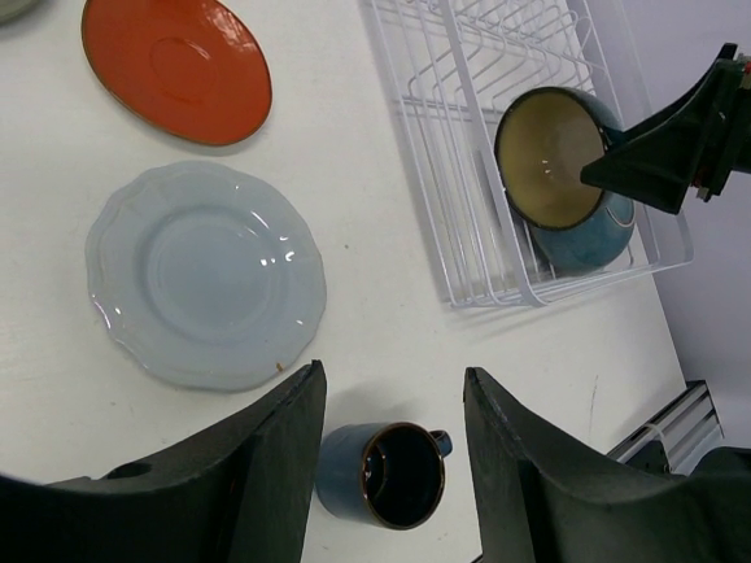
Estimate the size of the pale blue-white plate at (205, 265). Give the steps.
True size ≈ 14.8 cm
Edge pixels: (120, 189), (292, 361)
Size in the image = √((292 - 120)² + (361 - 189)²) = 243 px
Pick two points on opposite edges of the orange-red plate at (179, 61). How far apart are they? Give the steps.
True size ≈ 11.5 cm
Edge pixels: (95, 72), (267, 72)
Size in the image = 267 - 95 = 172 px
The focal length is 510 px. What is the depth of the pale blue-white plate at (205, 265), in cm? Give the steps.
Depth = focal length × true size / size in the image = 510 × 14.8 / 243 = 31.1 cm
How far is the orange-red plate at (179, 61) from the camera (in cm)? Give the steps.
Depth = focal length × true size / size in the image = 510 × 11.5 / 172 = 34.1 cm
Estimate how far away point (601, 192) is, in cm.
40.9
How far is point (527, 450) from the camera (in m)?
0.085
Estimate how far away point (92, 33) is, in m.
0.307
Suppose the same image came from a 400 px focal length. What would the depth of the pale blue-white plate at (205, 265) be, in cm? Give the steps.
Depth = focal length × true size / size in the image = 400 × 14.8 / 243 = 24.4 cm
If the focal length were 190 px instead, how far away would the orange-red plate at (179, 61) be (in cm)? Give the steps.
Depth = focal length × true size / size in the image = 190 × 11.5 / 172 = 12.7 cm
